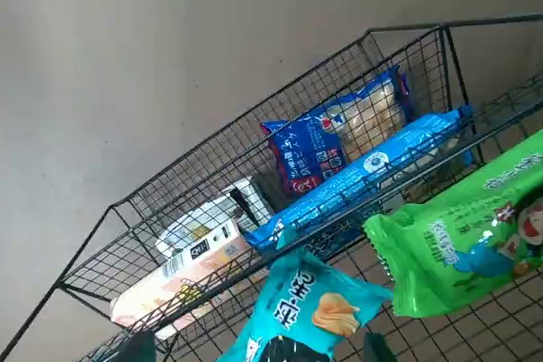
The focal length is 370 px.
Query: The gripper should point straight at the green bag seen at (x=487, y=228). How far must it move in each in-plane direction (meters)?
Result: 0.088 right, then 0.049 up
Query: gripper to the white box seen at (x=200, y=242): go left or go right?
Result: left
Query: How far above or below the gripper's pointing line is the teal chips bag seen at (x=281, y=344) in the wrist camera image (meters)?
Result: 0.002 down
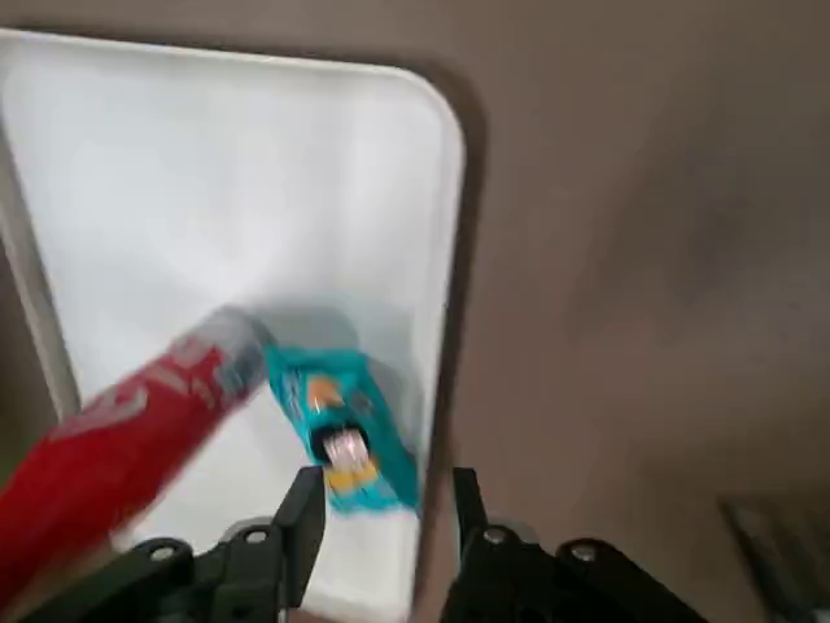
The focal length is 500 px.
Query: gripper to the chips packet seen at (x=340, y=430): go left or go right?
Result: left
